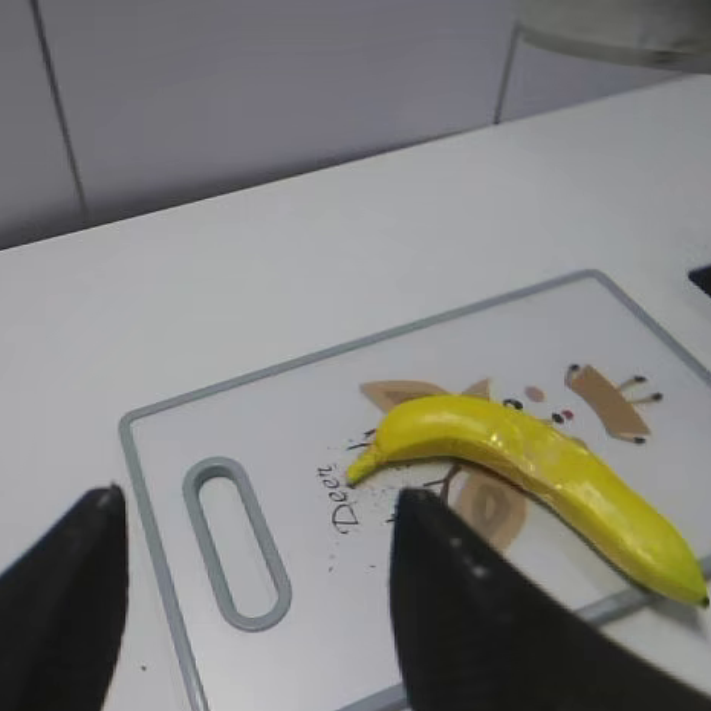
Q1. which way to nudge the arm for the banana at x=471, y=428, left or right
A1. Right

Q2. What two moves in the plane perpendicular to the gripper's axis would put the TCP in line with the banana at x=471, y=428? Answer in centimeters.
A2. Right: 12.4 centimeters; down: 12.2 centimeters

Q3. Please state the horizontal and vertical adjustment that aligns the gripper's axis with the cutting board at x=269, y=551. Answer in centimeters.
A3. Right: 1.0 centimeters; down: 18.1 centimeters

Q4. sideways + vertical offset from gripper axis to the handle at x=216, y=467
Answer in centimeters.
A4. Left: 2.2 centimeters; down: 16.0 centimeters

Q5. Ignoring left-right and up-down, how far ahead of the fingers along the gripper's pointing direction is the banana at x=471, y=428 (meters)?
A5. About 0.283 meters

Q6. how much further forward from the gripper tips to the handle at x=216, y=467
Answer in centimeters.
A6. About 30.6 centimeters

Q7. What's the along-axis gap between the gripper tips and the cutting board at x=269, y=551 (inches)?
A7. About 9.9 inches

